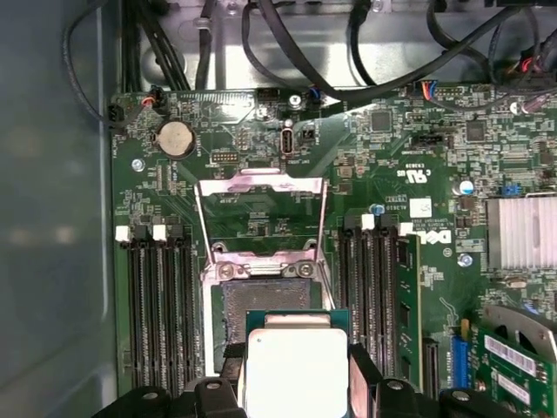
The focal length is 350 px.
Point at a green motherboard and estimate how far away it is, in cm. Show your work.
Pixel: (387, 217)
Opposite edges: (118, 241), (491, 241)
Size in pixels = 491 - 118 = 373 px
Actual size ≈ 21.9 cm
Depth = focal length × actual size / size in pixels = 350 × 21.9 / 373 = 20.5 cm
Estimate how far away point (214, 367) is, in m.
0.204
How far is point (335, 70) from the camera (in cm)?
22.1
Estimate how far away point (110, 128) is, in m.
0.193
